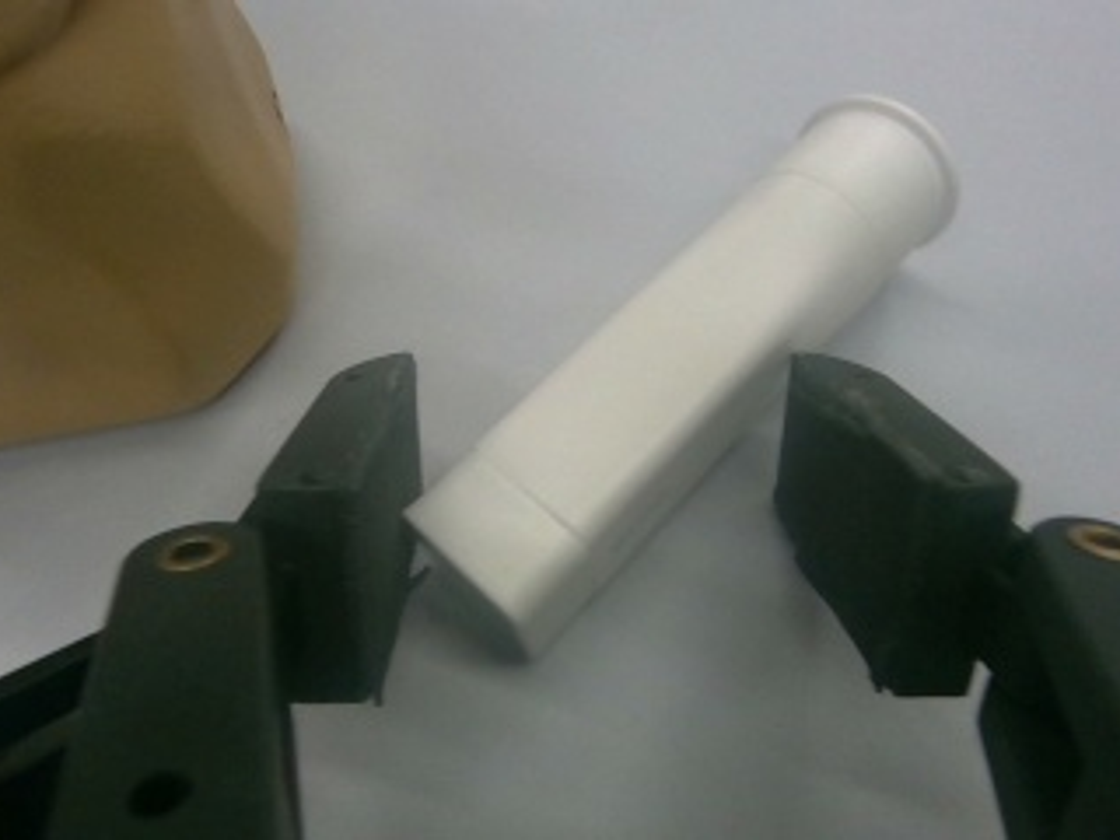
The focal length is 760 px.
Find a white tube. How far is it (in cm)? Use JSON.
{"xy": [551, 502], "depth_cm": 8.4}
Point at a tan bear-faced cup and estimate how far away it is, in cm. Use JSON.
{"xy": [50, 201], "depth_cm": 7.5}
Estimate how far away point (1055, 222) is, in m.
0.129
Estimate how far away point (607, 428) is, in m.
0.088
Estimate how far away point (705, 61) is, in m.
0.150
